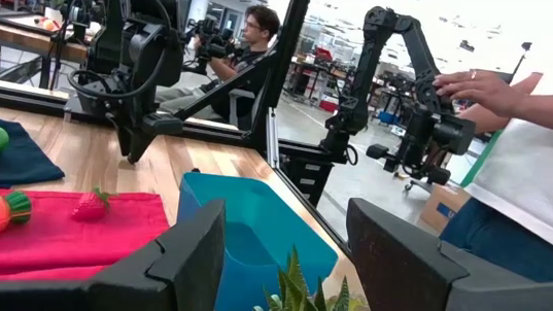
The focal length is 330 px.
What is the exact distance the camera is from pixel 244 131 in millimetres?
857

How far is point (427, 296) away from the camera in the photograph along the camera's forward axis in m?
0.07

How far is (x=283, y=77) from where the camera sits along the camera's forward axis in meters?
0.80

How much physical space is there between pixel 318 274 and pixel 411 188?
4.09 meters

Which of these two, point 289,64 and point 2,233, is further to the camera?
point 289,64

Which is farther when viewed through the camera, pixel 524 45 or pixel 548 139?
pixel 524 45

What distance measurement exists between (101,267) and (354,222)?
0.984 feet

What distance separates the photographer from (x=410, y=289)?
7.2cm

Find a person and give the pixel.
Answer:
(528, 165)

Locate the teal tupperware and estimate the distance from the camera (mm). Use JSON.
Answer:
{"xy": [250, 228], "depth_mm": 483}

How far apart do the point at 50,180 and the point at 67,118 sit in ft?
0.85

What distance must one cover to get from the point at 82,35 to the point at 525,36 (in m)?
4.08

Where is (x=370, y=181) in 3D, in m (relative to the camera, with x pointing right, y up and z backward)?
(1.069, -0.302, -3.878)

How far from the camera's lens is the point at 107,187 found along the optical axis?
46.2 centimetres

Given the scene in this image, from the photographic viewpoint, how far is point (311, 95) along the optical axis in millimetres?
4516

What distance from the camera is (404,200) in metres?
3.71

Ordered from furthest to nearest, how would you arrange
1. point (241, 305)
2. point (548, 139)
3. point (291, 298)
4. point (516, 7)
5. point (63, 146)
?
point (516, 7) > point (548, 139) > point (63, 146) > point (241, 305) > point (291, 298)

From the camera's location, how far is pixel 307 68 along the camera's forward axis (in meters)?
4.41

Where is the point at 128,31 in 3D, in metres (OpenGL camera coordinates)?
(-0.208, 0.174, -0.458)
